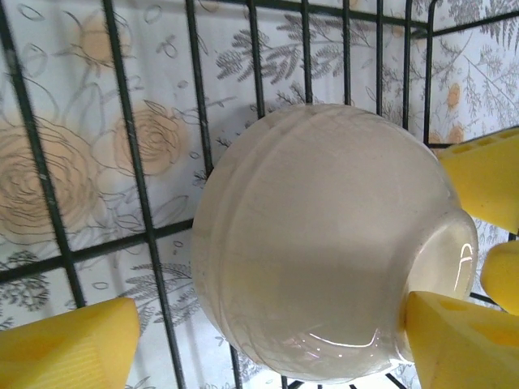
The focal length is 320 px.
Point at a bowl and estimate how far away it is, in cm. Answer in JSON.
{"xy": [316, 243], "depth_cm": 9.0}
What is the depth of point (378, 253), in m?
0.089
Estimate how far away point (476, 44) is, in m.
0.266
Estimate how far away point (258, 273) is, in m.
0.095
